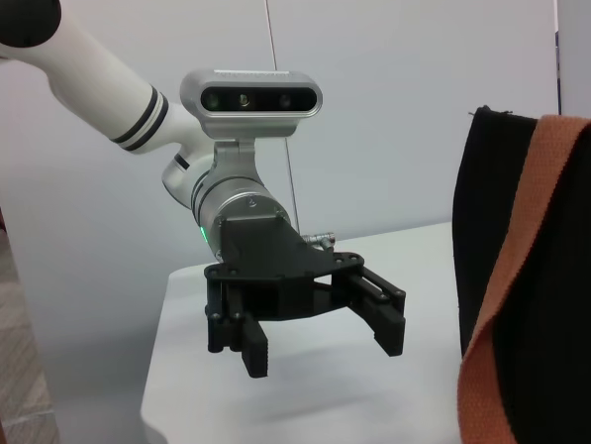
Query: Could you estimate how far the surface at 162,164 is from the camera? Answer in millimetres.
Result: 827 millimetres.
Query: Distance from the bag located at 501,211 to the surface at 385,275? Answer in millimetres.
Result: 418 millimetres.
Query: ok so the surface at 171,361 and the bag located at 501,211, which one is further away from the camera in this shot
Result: The surface at 171,361.
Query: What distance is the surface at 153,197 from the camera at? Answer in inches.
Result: 32.9 inches.
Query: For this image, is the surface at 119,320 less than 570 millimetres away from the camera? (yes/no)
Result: No.
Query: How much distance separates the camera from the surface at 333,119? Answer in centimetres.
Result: 84.3 centimetres.
